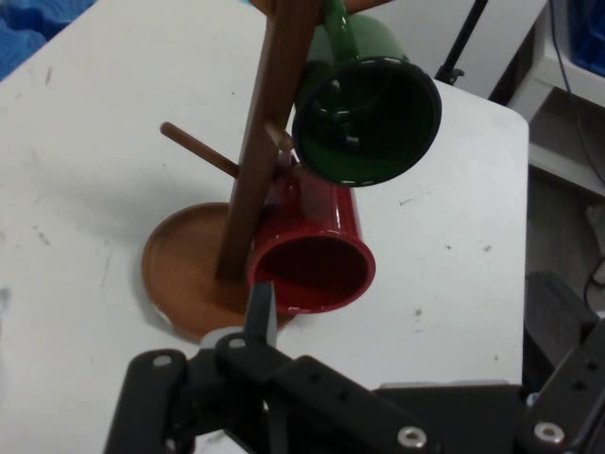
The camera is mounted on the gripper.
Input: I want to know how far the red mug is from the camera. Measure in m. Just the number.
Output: 0.502
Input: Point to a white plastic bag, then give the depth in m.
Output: not in this picture
